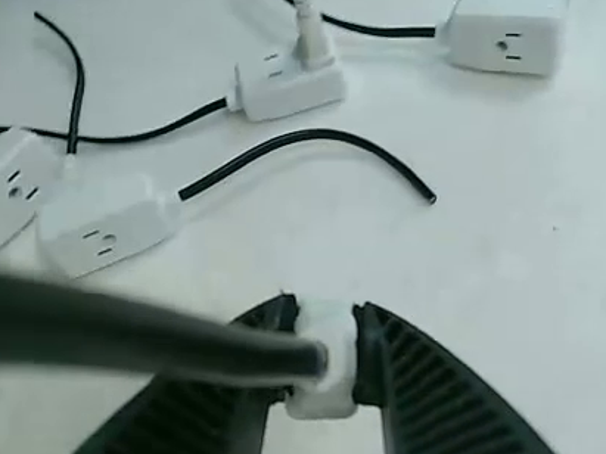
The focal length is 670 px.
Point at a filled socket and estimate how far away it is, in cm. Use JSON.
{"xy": [289, 86], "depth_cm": 28.4}
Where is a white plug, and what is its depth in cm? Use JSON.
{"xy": [323, 388], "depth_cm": 11.8}
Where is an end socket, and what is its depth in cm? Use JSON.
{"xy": [503, 34], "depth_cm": 26.9}
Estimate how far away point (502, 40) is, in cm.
27.2
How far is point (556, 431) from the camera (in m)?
0.208
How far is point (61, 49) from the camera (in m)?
0.357
